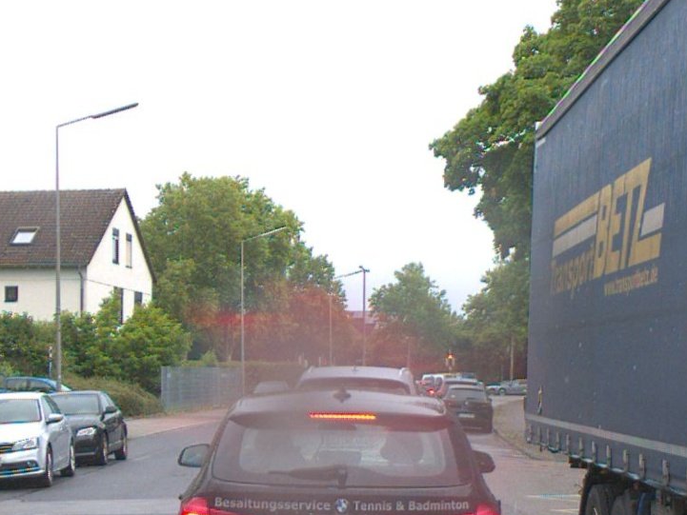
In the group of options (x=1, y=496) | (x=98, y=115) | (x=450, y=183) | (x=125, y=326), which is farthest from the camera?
(x=125, y=326)

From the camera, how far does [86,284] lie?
6919 cm

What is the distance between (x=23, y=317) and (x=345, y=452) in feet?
183

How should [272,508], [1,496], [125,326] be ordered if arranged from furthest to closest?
[125,326] > [1,496] > [272,508]

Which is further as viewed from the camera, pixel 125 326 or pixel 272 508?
pixel 125 326

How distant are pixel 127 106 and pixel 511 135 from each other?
40.2 feet

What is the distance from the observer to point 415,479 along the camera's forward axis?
7.05 meters

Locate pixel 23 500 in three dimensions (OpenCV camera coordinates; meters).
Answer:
(-4.17, 3.01, 19.79)

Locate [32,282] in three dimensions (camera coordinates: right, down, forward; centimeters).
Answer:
(-1406, 107, 6940)

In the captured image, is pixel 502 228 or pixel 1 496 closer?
pixel 1 496

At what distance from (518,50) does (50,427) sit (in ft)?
77.9

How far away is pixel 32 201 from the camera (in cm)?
7483

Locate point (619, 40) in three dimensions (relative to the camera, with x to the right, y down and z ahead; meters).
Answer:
(1.88, -1.40, 10.67)

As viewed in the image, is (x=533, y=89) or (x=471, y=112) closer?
(x=533, y=89)

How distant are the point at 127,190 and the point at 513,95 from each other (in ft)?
130

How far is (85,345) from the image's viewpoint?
212 feet

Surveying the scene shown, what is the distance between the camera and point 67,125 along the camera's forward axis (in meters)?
44.5

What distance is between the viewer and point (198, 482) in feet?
23.1

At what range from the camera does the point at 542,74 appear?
127 ft

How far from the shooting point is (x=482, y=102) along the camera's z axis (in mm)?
41844

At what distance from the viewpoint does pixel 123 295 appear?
75.7 meters

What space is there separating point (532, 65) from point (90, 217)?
3795 centimetres

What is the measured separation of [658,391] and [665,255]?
76cm
